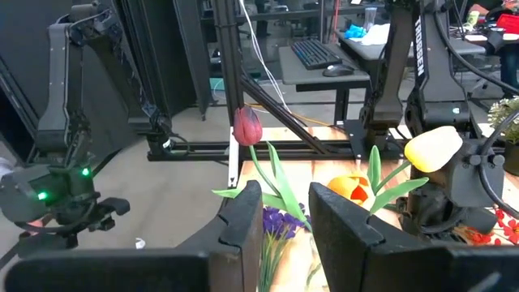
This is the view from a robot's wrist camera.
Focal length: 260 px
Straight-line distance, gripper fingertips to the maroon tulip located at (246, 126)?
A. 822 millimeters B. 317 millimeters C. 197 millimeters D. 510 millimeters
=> C.
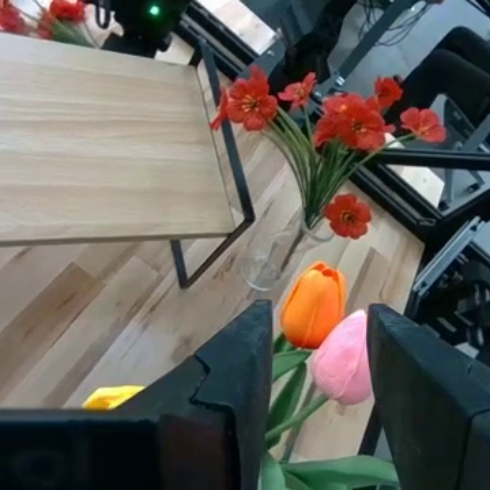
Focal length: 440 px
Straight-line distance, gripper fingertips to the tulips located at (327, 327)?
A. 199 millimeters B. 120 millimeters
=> B.
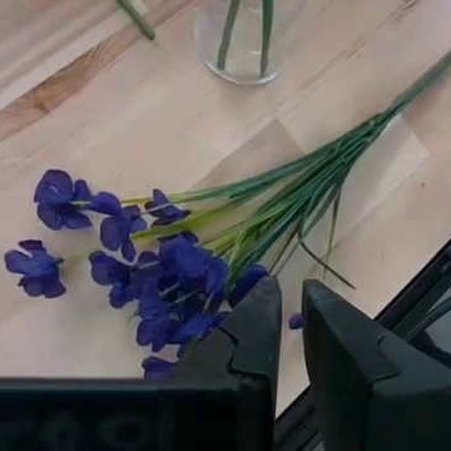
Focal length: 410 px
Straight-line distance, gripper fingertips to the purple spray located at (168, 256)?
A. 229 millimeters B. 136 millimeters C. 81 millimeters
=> C.
